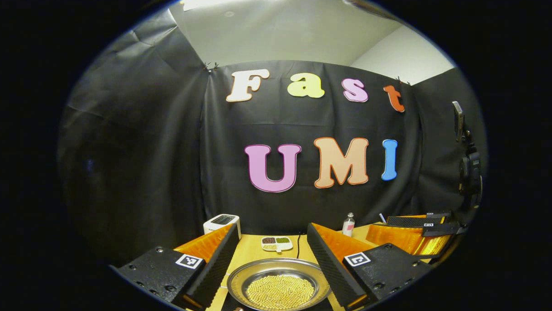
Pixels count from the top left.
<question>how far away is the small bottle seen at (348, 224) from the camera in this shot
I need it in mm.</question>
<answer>About 597 mm.</answer>
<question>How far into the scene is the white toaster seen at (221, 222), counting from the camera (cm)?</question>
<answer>About 55.7 cm.</answer>
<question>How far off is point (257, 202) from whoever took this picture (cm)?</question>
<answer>About 81.8 cm.</answer>
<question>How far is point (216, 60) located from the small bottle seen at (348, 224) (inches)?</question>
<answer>About 89.0 in.</answer>
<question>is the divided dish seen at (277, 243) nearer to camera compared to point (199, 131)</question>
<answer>Yes.</answer>
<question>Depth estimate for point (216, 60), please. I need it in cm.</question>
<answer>About 138.5 cm.</answer>
